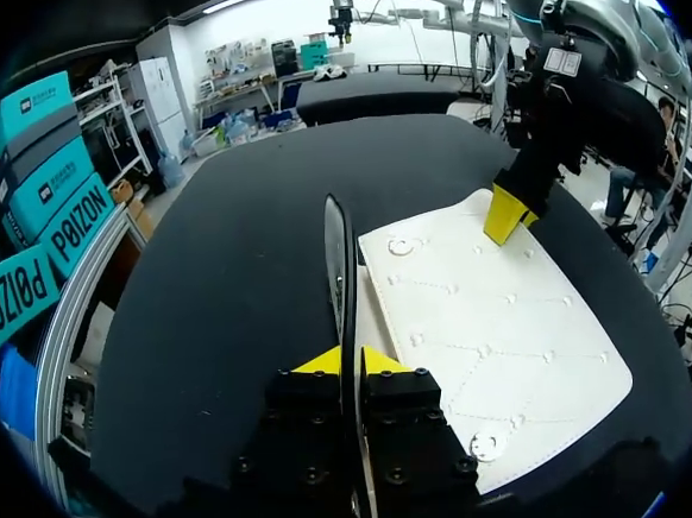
The distance between the lens and the spot at (534, 250) is 0.150 m.
The flat white studded bag at (496, 333) and the spot at (470, 134) are 0.500 m apart.
Judging by eye, the flat white studded bag at (496, 333) is 0.129 m from the camera.
